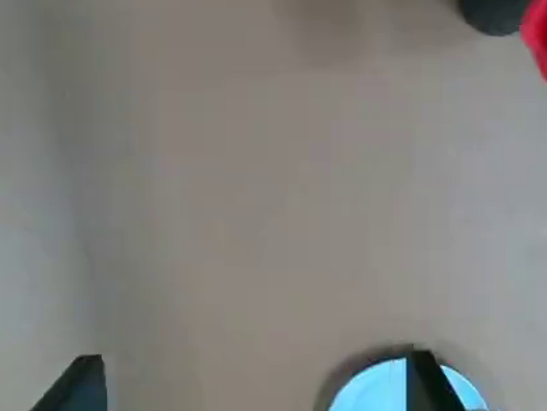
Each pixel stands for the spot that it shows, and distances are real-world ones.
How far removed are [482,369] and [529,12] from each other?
0.473 m

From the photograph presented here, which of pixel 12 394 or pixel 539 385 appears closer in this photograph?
pixel 539 385

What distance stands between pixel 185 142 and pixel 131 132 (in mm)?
65

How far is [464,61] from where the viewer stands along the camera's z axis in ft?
1.818

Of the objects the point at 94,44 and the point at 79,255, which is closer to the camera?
the point at 94,44

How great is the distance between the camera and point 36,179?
61.8 cm

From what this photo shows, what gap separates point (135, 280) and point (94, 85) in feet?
0.780

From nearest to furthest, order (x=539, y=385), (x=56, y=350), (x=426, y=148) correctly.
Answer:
1. (x=426, y=148)
2. (x=539, y=385)
3. (x=56, y=350)

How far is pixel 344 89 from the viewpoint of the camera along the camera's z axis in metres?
0.570

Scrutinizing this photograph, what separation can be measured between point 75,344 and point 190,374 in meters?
0.149

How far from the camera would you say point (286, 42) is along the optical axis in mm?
565

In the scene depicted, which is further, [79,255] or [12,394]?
[12,394]

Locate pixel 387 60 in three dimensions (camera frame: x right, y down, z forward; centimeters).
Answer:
(12.8, -16.3, 56.0)

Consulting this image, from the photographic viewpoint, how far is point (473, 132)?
1.864 ft

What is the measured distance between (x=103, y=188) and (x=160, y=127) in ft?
0.332

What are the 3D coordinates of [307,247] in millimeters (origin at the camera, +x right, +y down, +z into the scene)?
(40, 49, 608)

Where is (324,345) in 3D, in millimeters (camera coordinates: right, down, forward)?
(62, 169, 630)

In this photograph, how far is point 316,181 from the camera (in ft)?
1.944

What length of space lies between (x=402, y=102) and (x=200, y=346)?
381mm

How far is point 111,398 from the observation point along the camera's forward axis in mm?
664

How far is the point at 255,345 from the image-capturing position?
63.6cm

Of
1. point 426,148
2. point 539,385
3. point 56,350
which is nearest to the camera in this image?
point 426,148

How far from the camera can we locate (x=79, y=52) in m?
0.585
